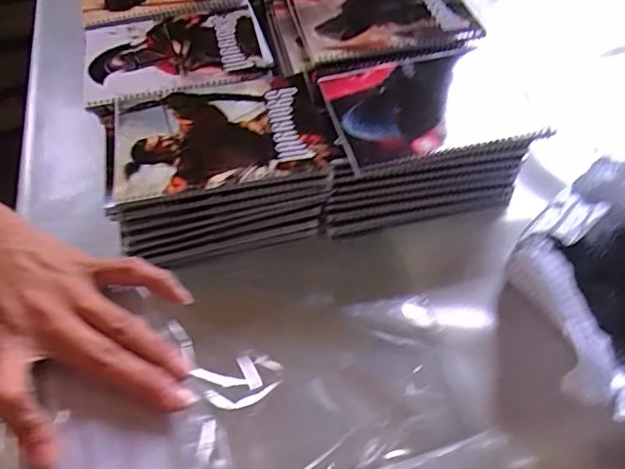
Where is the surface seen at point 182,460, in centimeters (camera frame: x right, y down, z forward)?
(-6.0, 10.4, 26.7)

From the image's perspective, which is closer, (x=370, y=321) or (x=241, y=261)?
(x=370, y=321)

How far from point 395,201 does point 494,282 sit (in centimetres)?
12.3

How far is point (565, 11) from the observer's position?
0.909m

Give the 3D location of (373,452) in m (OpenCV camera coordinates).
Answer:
(0.048, 0.171, 0.453)

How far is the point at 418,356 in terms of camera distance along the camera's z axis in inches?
19.67

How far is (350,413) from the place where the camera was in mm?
471

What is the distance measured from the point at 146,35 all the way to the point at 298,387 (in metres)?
0.435

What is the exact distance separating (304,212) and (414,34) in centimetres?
25.5

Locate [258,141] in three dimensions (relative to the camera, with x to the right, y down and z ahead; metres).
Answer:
(-0.052, -0.090, 0.555)

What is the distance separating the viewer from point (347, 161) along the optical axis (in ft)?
1.786

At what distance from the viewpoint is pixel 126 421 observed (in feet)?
0.940

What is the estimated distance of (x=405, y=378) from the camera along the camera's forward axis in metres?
0.487

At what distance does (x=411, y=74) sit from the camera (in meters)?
0.615

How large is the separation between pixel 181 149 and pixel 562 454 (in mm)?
417

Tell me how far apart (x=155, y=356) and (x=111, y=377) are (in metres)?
0.023

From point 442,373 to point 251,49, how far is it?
40.6 cm

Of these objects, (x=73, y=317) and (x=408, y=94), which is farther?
(x=408, y=94)

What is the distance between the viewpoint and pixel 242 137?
55.9cm

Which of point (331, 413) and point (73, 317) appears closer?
point (73, 317)

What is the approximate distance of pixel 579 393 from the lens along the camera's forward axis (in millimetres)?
427

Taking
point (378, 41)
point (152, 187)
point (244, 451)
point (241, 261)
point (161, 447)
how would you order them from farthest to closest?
point (378, 41) > point (241, 261) > point (152, 187) > point (244, 451) > point (161, 447)

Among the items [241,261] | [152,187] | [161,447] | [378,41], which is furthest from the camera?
[378,41]
